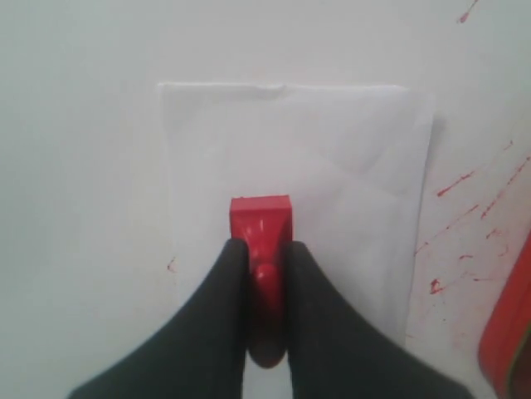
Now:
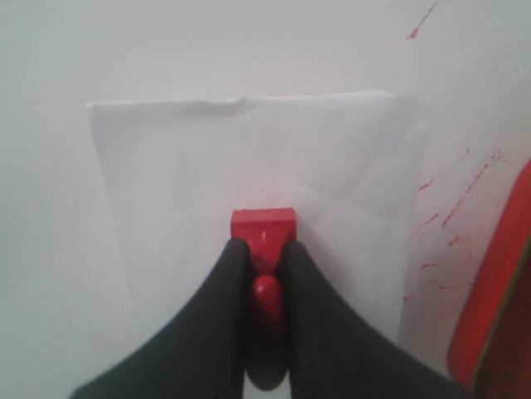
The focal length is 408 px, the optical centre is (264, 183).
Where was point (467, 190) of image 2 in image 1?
[508, 182]
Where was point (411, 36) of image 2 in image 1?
[461, 21]
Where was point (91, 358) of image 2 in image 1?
[121, 338]
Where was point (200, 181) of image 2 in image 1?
[239, 162]
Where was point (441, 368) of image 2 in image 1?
[471, 361]
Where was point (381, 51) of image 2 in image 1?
[430, 35]
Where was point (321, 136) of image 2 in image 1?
[364, 121]
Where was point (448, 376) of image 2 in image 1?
[477, 368]
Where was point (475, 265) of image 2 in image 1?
[511, 259]
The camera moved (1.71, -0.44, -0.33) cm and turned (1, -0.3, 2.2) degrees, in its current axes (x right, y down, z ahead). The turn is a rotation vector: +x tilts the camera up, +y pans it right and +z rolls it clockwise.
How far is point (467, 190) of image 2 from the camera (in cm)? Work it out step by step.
Match in image 1: (508, 182)
Lens distortion: small
With the camera's turn undone = (508, 182) rotated by (-1, 0.3, -2.2) degrees = (511, 180)
Shift in x = 511 - 467 = 44 px
Pixels from centre = 511 - 264 = 247 px
Depth = (focal length * move right - pixels from centre * move ahead) / shift = (408 * 1.71 - 247 * (-0.33)) / 44 = (697.68 - (-81.51)) / 44 = 779.19 / 44 = 17.7 cm
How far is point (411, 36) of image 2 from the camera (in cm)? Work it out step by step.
Match in image 1: (461, 21)
Lens distortion: small
With the camera's turn undone = (461, 21) rotated by (-1, 0.3, -2.2) degrees = (456, 21)
Shift in x = 456 - 411 = 45 px
Pixels from centre = 456 - 264 = 192 px
Depth = (focal length * move right - pixels from centre * move ahead) / shift = (408 * 1.71 - 192 * (-0.33)) / 45 = (697.68 - (-63.36)) / 45 = 761.04 / 45 = 16.9 cm
